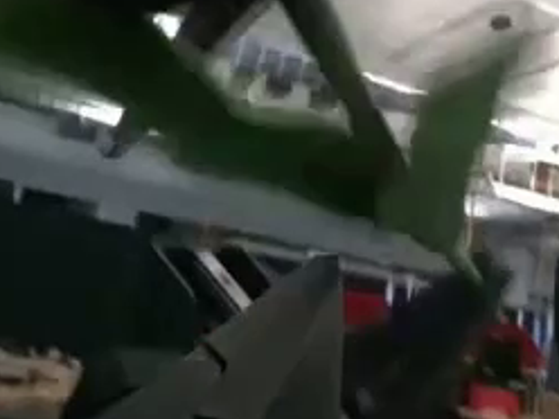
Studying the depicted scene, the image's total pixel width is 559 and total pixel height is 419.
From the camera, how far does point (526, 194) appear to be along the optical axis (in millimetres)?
5220

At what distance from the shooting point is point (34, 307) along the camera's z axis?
4333 millimetres

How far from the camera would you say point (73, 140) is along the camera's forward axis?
5.279 meters

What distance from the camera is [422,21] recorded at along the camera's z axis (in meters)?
3.962

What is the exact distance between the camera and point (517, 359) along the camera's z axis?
473.7cm

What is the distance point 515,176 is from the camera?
515.2cm

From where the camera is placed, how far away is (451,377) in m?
0.228

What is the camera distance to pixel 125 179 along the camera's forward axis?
5.212 meters

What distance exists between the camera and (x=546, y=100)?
4.476m
